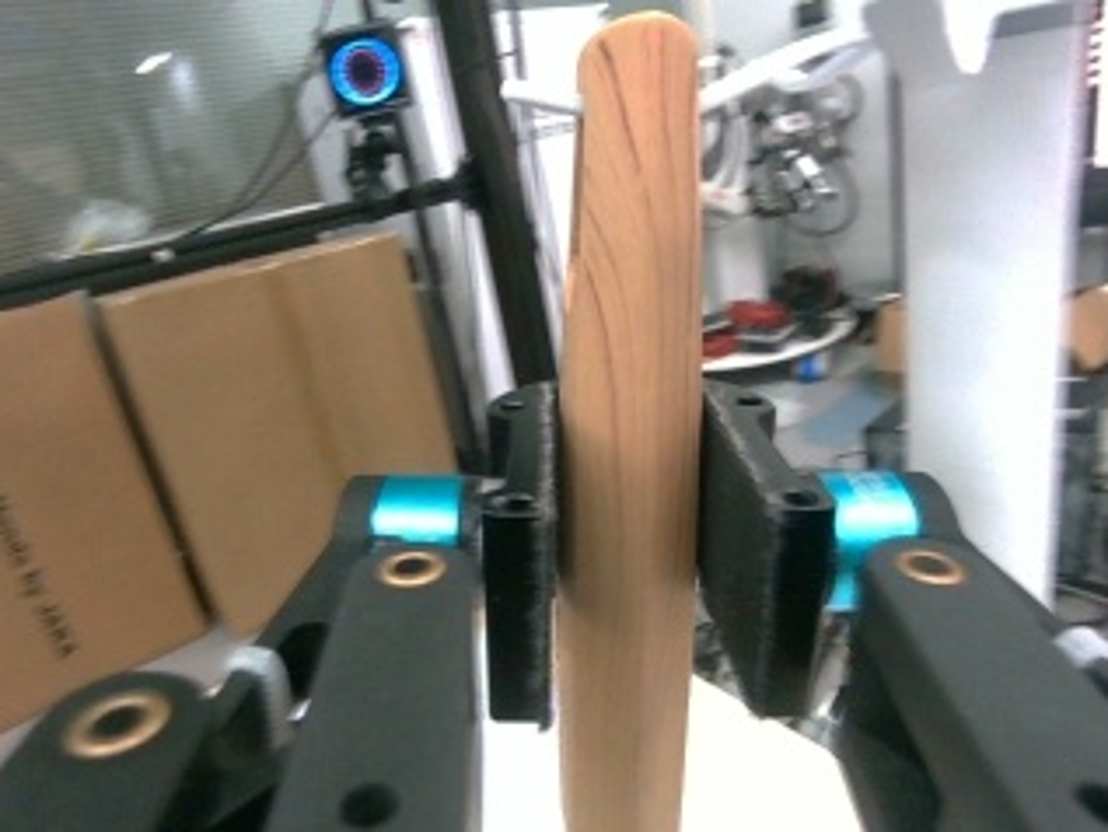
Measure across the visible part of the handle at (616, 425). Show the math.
Physical size ≈ 1.7 cm
Edges: (563, 425), (696, 427)
Size in pixels = √((696 - 563)² + (427 - 425)²) = 133 px
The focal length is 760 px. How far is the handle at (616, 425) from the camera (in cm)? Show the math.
Distance from the camera = focal length · physical size / size in pixels = 760 · 1.7 / 133 = 9.7 cm
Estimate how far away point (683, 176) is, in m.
0.094
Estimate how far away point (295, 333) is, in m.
1.942
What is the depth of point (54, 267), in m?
1.093
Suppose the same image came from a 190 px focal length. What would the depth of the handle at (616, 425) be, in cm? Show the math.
Distance from the camera = focal length · physical size / size in pixels = 190 · 1.7 / 133 = 2.4 cm
